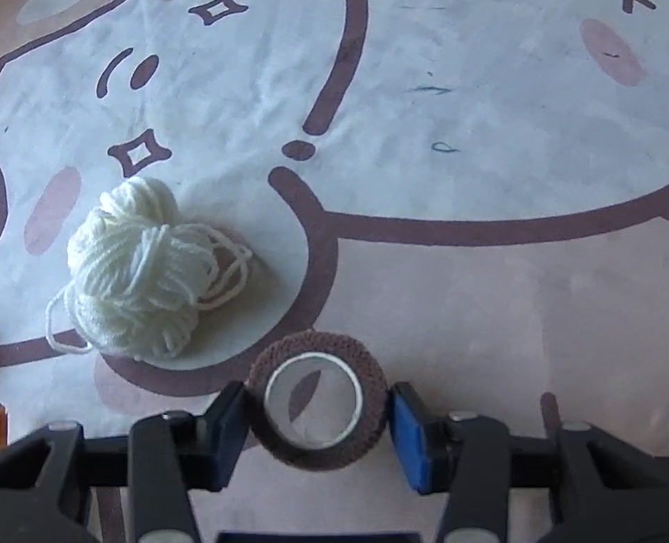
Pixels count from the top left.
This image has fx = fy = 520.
Is it the yarn ball located at (x=137, y=270) or the spot at (x=297, y=142) that's farther from the camera?
Answer:
spot at (x=297, y=142)
Could you estimate how far the bandage roll located at (x=319, y=397) is from the camera? (Unit: cm)
Answer:
18.7
Is it the spot at (x=41, y=319) or the spot at (x=18, y=151) that's closer to the camera?
Answer:
spot at (x=41, y=319)
For the spot at (x=564, y=7) and the spot at (x=304, y=358), whose distance to the camera is larger?
Answer:
spot at (x=564, y=7)
Need depth of the spot at (x=269, y=18) from the camera. (Unit: cm)
Answer:
25.7
Is distance camera to the spot at (x=548, y=288) smaller than 50 centimeters?
Answer:
yes
What is the direct line distance between the bandage roll located at (x=319, y=397) and the yarn ball located at (x=137, y=270)? (Unit: cm)
Answer:
8.0
